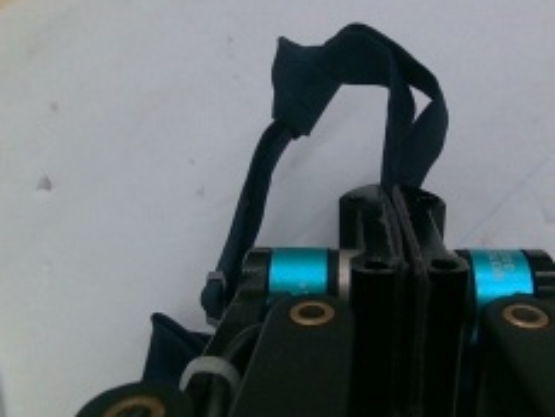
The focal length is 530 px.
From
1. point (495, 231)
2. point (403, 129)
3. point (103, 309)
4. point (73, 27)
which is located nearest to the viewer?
point (403, 129)

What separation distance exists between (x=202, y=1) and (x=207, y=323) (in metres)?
0.129

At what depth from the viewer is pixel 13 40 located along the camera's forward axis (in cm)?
22.4

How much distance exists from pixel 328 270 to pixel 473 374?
28mm

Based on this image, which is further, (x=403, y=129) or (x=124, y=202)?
(x=124, y=202)

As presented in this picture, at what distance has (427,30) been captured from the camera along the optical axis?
0.179 meters

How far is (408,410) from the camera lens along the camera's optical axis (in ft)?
0.267

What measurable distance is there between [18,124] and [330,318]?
0.175m

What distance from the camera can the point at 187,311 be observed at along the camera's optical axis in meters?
0.159

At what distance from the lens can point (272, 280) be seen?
8.6 cm

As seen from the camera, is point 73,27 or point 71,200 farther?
point 73,27

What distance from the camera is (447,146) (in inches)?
6.29

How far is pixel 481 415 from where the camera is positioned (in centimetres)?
7.4

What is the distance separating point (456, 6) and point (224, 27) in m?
0.086

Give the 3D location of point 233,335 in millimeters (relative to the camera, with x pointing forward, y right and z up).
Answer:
(77, -6, -18)

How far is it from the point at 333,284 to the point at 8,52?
0.194 m

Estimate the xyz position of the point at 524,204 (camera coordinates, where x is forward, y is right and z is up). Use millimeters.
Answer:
(146, 72, 1)

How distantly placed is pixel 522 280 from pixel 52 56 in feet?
0.650

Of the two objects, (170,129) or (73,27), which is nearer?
(170,129)

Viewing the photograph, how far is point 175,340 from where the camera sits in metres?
0.152

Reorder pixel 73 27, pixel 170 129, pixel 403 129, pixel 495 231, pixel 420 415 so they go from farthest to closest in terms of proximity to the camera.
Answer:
1. pixel 73 27
2. pixel 170 129
3. pixel 495 231
4. pixel 403 129
5. pixel 420 415

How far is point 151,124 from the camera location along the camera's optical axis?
0.623 feet

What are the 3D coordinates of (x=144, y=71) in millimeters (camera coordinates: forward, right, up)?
(201, -49, 51)
